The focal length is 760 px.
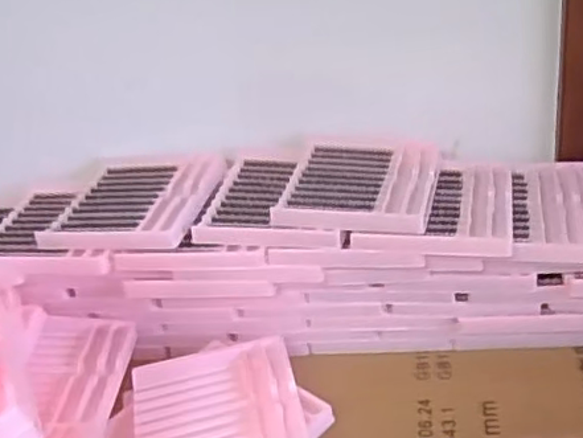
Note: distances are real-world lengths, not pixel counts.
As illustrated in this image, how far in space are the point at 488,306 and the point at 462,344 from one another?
49 millimetres

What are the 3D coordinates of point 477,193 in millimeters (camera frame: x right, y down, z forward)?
(170, -23, 680)

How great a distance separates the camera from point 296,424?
612 millimetres

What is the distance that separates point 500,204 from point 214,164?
284 millimetres

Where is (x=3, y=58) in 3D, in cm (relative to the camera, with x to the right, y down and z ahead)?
(-36.2, -20.3, 99.9)

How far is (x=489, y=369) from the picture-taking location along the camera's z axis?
684 mm

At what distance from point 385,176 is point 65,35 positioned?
1.753ft

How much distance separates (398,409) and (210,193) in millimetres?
262

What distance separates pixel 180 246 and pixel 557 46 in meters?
0.398

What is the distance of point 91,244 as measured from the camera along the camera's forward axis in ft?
2.269

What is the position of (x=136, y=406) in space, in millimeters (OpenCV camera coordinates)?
(-126, 154, 652)

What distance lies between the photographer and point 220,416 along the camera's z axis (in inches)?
24.75

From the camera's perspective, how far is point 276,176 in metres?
0.757

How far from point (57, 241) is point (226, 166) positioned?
0.578 feet

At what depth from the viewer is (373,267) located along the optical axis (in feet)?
2.155

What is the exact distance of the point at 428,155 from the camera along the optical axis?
28.39 inches

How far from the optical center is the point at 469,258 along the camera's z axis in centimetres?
63.0

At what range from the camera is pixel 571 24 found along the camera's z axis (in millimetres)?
683
